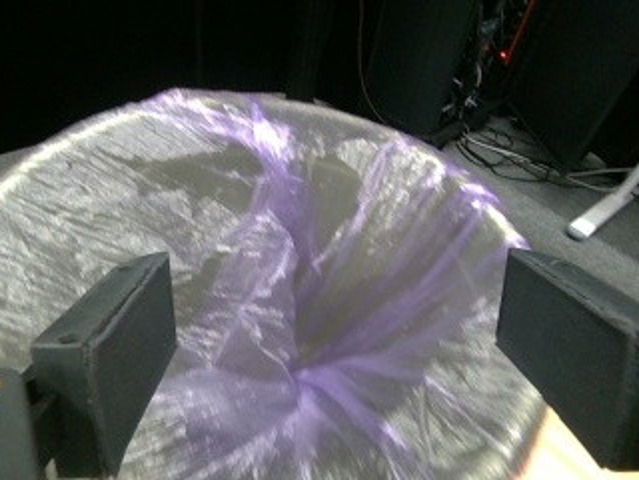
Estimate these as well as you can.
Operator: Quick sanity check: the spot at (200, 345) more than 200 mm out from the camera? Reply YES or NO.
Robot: NO.
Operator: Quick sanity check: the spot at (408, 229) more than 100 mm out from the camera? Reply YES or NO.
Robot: YES.
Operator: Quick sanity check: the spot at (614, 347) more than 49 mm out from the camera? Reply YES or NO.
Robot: YES.
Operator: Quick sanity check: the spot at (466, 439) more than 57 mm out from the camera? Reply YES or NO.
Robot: YES.
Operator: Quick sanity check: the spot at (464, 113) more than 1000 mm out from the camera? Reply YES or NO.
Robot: YES.
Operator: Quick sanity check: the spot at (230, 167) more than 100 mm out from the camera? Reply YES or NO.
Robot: YES.
